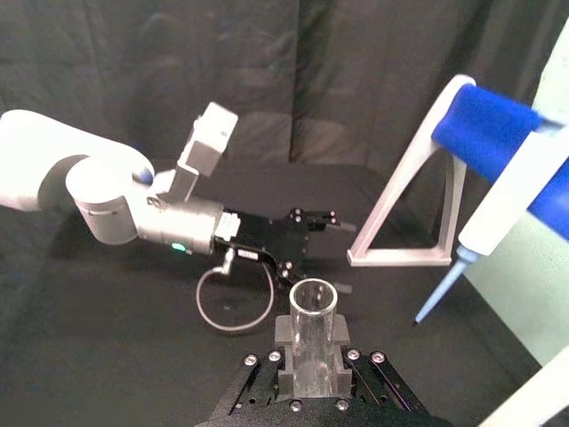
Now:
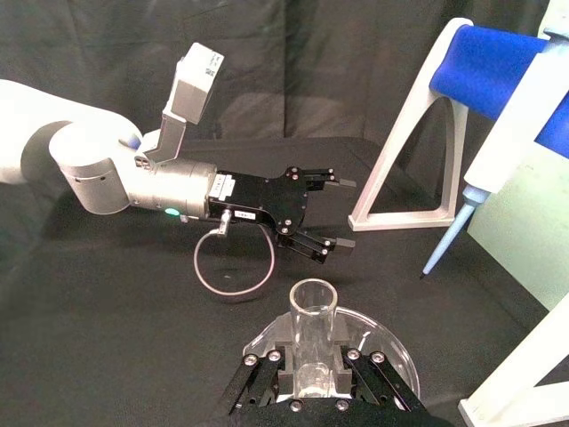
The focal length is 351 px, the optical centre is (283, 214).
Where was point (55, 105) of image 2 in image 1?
[73, 138]
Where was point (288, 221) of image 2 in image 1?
[289, 264]
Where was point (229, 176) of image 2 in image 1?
[235, 215]
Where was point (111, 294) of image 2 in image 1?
[114, 320]
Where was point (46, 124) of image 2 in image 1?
[64, 158]
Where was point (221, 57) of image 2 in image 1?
[236, 117]
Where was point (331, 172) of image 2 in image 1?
[332, 214]
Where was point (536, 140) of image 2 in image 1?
[528, 208]
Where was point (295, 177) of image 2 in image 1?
[298, 219]
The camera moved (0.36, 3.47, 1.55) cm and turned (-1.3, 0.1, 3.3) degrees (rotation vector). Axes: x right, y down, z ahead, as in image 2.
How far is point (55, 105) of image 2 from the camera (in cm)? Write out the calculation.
Match in image 1: (73, 138)
Lens distortion: small
Without the rotation = (73, 138) rotated by (1.3, -0.1, -3.3) degrees = (67, 142)
Parallax in y = 142 - 105 = 37 px
Pixels from centre = 142 - 214 = -72 px
Depth = (focal length × move down - pixels from centre × move ahead) / parallax = (351 × 3.47 - (-72) × 1.55) / 37 = (1217.97 - (-111.6)) / 37 = 1329.57 / 37 = 35.9 cm
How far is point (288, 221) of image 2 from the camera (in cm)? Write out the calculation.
Match in image 1: (289, 264)
Lens distortion: small
Without the rotation = (289, 264) rotated by (1.3, -0.1, -3.3) degrees = (291, 255)
Parallax in y = 255 - 221 = 34 px
Pixels from centre = 255 - 214 = 41 px
Depth = (focal length × move down - pixels from centre × move ahead) / parallax = (351 × 3.47 - 41 × 1.55) / 34 = (1217.97 - 63.55) / 34 = 1154.42 / 34 = 34.0 cm
